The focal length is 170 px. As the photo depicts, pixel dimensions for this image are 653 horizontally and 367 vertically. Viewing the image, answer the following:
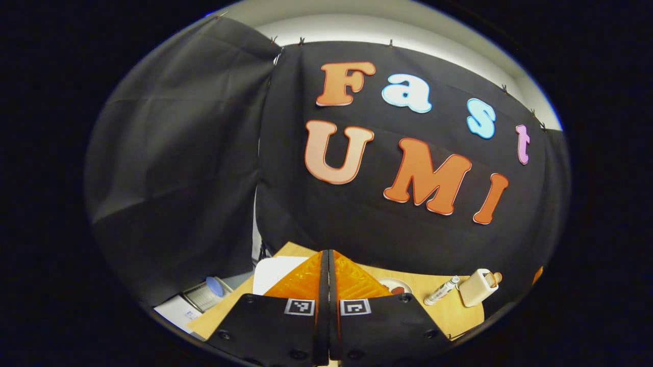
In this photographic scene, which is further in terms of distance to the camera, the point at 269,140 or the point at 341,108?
the point at 269,140

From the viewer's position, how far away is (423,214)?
62.9cm

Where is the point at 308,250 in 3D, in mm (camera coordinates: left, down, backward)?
(103, 395, -822)

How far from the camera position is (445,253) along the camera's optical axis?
0.601 meters

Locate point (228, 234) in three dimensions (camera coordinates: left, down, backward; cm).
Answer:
(57.1, 31.7, -78.4)

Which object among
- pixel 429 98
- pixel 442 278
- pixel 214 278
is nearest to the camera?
pixel 429 98

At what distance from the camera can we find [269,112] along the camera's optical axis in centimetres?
80.6

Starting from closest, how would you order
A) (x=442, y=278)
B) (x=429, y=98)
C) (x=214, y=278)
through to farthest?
(x=429, y=98)
(x=442, y=278)
(x=214, y=278)

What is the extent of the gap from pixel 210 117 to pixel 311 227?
2.662 feet

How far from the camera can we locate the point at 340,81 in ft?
2.168

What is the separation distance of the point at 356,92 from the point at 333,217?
71.4 cm

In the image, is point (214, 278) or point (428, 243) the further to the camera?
point (214, 278)

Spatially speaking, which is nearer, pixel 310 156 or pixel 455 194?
pixel 455 194

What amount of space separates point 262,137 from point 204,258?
0.852 m

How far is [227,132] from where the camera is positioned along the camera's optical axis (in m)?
0.619

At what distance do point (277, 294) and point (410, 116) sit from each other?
2.489 feet

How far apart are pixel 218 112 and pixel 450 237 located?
124.6 centimetres

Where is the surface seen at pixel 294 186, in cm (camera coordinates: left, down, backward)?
(18.8, 0.2, -90.7)

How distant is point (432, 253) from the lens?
62.8 cm

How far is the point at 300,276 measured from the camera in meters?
0.097

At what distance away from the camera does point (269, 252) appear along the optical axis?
1.091 metres

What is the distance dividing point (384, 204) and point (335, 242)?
1.175ft

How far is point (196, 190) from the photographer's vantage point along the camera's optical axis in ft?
1.735
